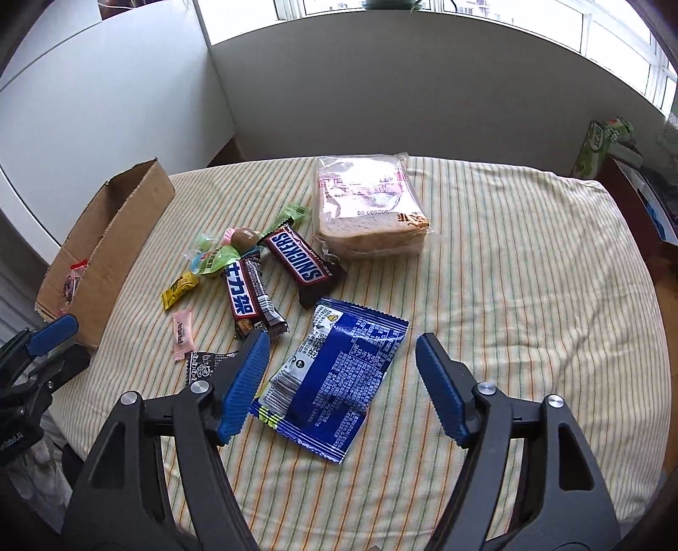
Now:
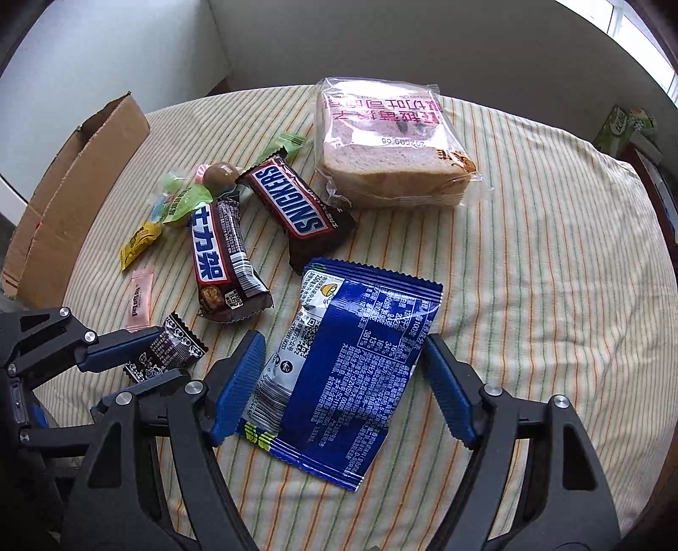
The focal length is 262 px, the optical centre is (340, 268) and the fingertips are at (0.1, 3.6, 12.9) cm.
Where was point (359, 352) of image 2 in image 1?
[350, 358]
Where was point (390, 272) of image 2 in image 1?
[370, 310]
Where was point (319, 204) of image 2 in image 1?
[318, 259]
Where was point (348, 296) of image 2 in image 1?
[345, 323]
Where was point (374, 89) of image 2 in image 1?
[355, 167]
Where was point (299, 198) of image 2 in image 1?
[304, 256]
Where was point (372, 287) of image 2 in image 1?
[361, 319]
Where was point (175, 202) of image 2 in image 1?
[210, 258]
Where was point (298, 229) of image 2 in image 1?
[304, 278]
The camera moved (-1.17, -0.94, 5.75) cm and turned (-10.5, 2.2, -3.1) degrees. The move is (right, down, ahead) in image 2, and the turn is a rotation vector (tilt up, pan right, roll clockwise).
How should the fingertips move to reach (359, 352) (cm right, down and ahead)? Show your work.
Match in image 1: (350, 358)
Lens distortion: small
Without the rotation = (350, 358) rotated by (10.5, -2.2, 3.1) degrees = (336, 307)
Shift in y = 307 - 352 = -45 px
Pixels from centre = 307 - 268 = 39 px
Depth = (focal length · move down - pixels from centre · move ahead) / shift = (262 · (-0.94) - 39 · 5.75) / (-45) = (-246.28 - 224.25) / (-45) = -470.53 / (-45) = 10.5 cm
Right of the camera ≈ 0.8 cm
Down from the camera ≈ 3.5 cm
From the fingertips = (right, down, depth) - fingertips = (0.8, 3.5, 10.5) - (0.1, 3.6, 12.9) = (0.7, -0.1, -2.4) cm
Between the fingers? yes
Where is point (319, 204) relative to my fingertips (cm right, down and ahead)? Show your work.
Match in image 1: (318, 259)
Lens distortion: small
Without the rotation = (318, 259) rotated by (10.5, -2.2, 3.1) degrees = (309, 208)
Shift in x = 309 - 319 = -10 px
Pixels from centre = 309 - 340 = -31 px
Depth = (focal length · move right - pixels from centre · move ahead) / shift = (262 · (-1.17) - (-31) · 5.75) / (-10) = (-306.54 - (-178.25)) / (-10) = -128.29 / (-10) = 12.8 cm
Right of the camera = (x - centre x) · depth / focal length = (319 - 340) · 12.8 / 262 = -1.0 cm
Down from the camera = (y - centre y) · depth / focal length = (204 - 268) · 12.8 / 262 = -3.1 cm
From the fingertips = (right, down, depth) - fingertips = (-1.0, -3.1, 12.8) - (0.1, 3.6, 12.9) = (-1.1, -6.7, -0.1) cm
Between the fingers? no
